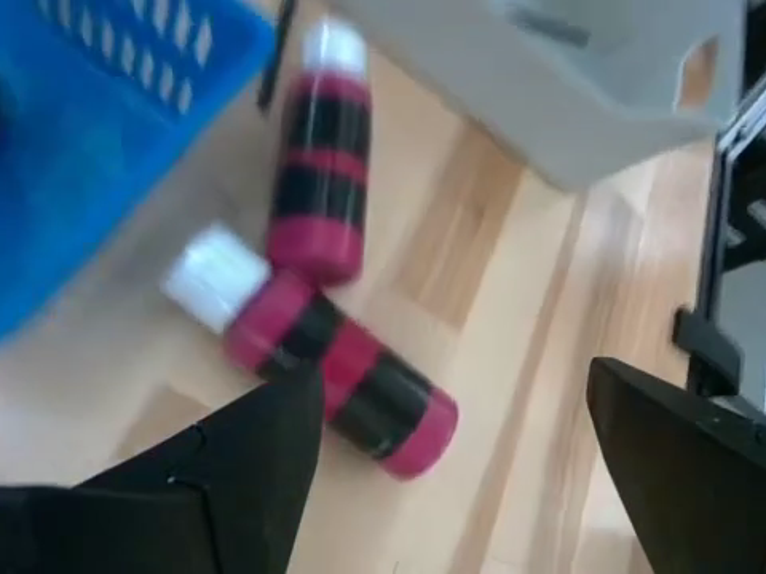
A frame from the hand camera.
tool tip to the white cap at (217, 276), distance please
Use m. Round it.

0.08 metres

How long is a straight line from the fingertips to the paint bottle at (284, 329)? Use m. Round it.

0.06 metres

